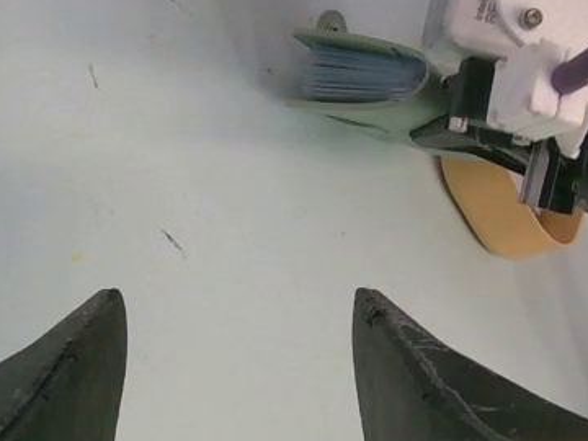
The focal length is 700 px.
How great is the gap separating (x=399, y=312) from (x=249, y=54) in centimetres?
23.6

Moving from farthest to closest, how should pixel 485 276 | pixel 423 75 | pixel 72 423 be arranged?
pixel 485 276
pixel 423 75
pixel 72 423

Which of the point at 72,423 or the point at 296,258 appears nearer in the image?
the point at 72,423

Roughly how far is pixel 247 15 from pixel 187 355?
17.5 centimetres

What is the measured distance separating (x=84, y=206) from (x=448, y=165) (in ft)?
0.810

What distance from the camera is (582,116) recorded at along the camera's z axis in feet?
0.589

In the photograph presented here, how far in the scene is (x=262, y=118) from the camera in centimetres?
33.3

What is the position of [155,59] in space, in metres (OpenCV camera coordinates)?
(-0.059, -0.068, 0.295)

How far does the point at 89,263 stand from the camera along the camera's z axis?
24.4 cm

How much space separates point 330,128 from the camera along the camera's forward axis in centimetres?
37.1

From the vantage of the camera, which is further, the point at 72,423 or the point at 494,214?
the point at 494,214

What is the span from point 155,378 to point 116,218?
61mm

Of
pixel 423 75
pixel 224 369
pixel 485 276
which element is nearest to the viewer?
pixel 224 369

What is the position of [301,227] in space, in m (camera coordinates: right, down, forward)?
(0.003, 0.003, 0.331)

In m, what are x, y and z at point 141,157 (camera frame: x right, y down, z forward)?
(-0.061, -0.025, 0.275)

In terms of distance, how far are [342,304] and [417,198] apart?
10.3cm

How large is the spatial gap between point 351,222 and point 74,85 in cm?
15.8

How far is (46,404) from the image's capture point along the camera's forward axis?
0.086m

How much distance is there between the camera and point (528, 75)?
7.11 inches

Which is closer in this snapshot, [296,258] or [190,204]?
[190,204]

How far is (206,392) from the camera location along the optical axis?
0.265m

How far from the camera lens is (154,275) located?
0.263 metres

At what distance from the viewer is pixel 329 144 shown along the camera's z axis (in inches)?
14.37
